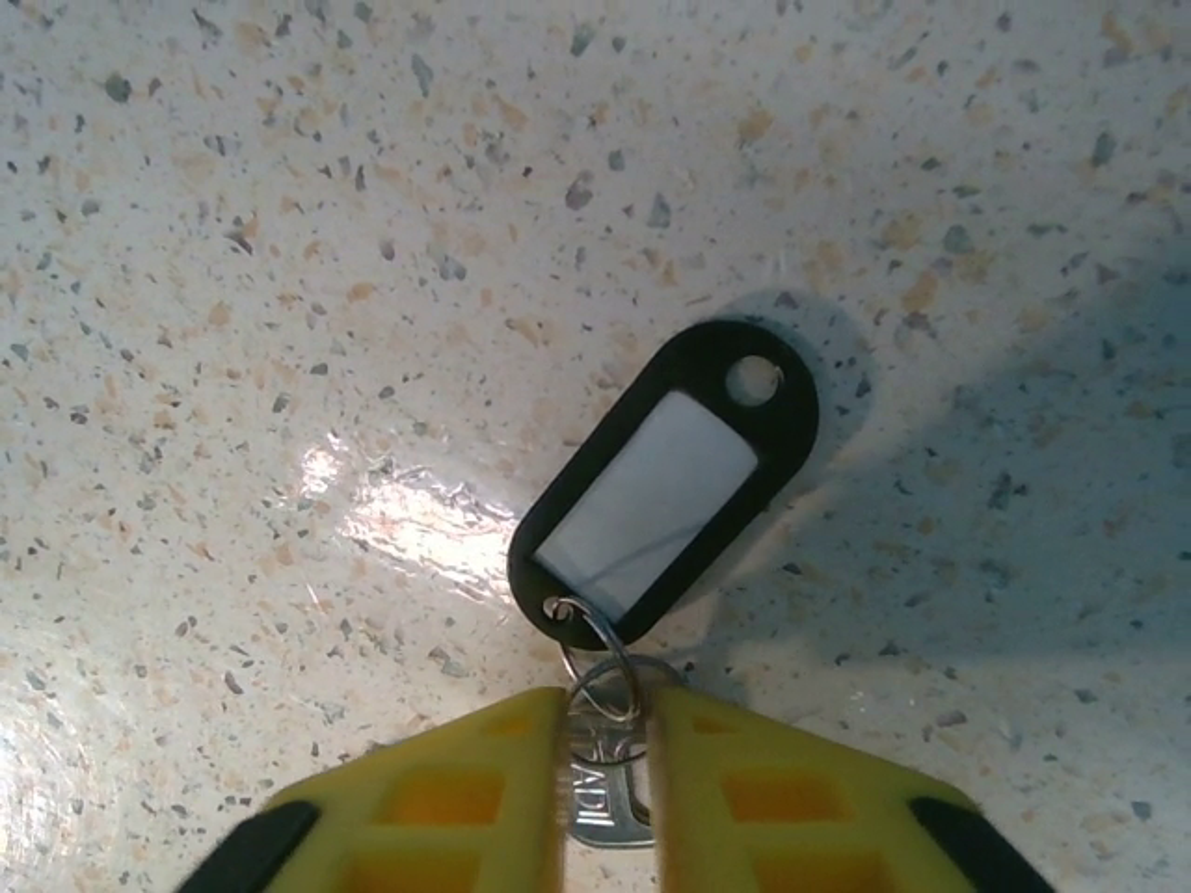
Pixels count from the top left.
**The black tag at [689, 456]: how wide?**
about 2.2 centimetres

**What's the range from the camera to the black tag at [689, 456]?**
about 9.1 centimetres

**Along its longest axis, how long is the black tag at [689, 456]?**
about 4.9 centimetres

